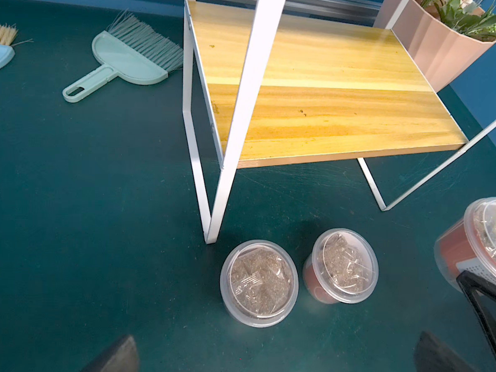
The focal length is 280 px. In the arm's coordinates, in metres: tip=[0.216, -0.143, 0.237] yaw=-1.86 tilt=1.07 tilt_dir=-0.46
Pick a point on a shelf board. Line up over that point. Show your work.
Shelf board: pixel (346, 102)
Going straight down, the gripper lands at: (208, 359)
Offset right in the image ≈ 0.098 m
Offset up in the image ≈ 0.204 m
Image right, in the arm's axes = (cos(yaw), sin(yaw)) = (cos(-1.86), sin(-1.86)) = (-0.285, -0.958)
Image up, in the arm's axes = (-sin(yaw), cos(yaw)) = (0.958, -0.285)
Move = offset right · image right + offset up · image up = 0.098 · (-0.285, -0.958) + 0.204 · (0.958, -0.285) = (0.168, -0.152) m
Target = tip + move = (0.216, -0.143) + (0.168, -0.152) = (0.384, -0.295) m
Distance to move = √(0.168² + (-0.152)²) = 0.227 m
Already lined up (within 0.02 m)? 0.227 ≥ 0.02, so no
